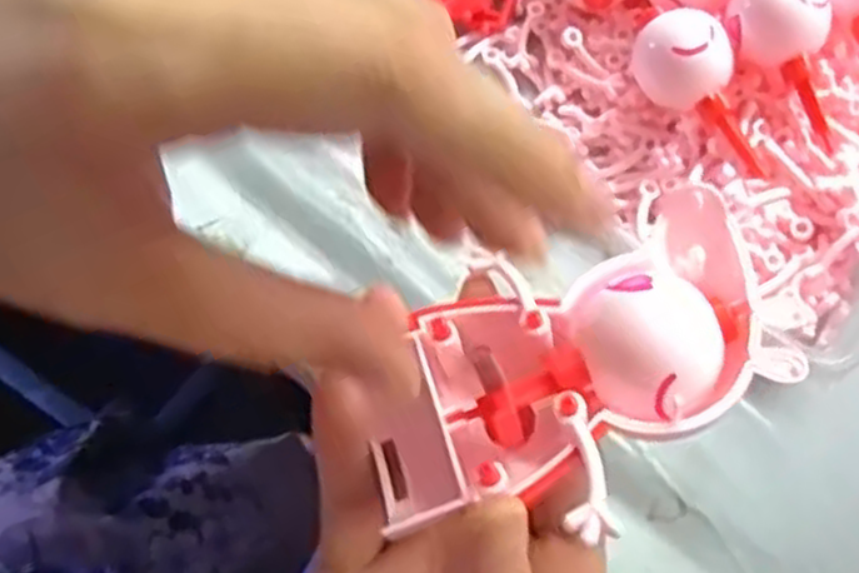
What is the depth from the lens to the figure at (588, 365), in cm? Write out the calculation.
Edge pixels: (382, 499), (760, 298)
Actual size across the line of sight ≈ 10.1 cm
Apparent size = √((760 − 382)² + (499 − 298)²) = 428 px
Focal length ≈ 930 px
Depth = focal length × actual size ÷ apparent size = 930 × 10.1 ÷ 428 = 21.9 cm
